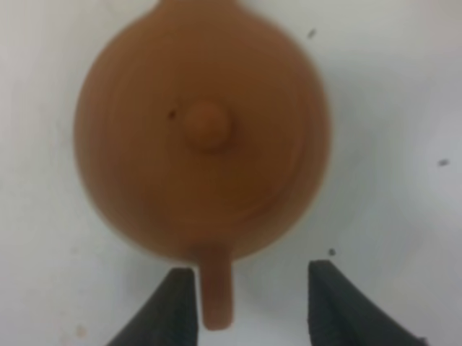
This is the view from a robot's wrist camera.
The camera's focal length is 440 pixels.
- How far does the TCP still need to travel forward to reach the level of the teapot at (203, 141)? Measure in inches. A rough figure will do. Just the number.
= 3
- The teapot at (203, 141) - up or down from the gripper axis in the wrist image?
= up
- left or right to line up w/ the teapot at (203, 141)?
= left
